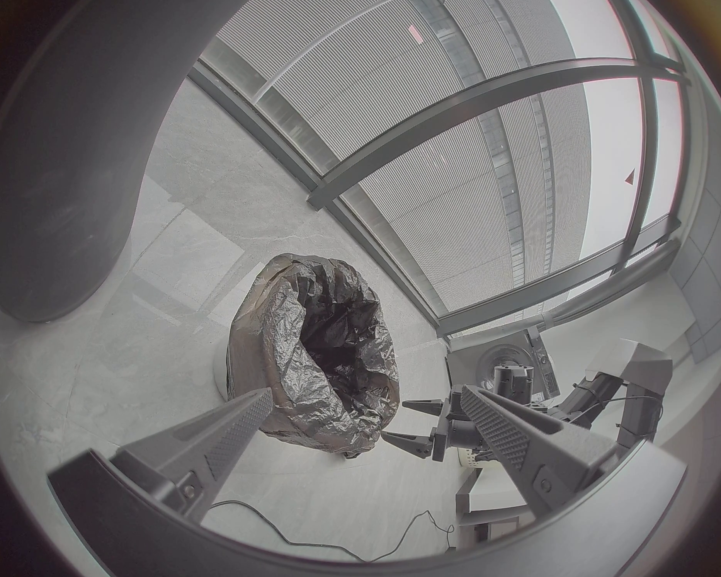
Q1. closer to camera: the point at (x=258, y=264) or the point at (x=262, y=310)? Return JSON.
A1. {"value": "point at (x=262, y=310)"}

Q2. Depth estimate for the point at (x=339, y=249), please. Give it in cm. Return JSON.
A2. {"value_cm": 81.6}

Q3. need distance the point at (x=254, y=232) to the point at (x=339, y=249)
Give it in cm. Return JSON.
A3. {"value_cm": 38.6}

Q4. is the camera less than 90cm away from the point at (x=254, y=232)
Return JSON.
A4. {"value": true}

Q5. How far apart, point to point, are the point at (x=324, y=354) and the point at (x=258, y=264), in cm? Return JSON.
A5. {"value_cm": 29.3}

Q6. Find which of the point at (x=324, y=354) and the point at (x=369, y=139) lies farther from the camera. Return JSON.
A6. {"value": "point at (x=369, y=139)"}

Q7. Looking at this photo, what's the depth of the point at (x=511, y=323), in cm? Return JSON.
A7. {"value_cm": 150.4}

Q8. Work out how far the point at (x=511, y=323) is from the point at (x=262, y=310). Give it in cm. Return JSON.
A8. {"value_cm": 197.8}

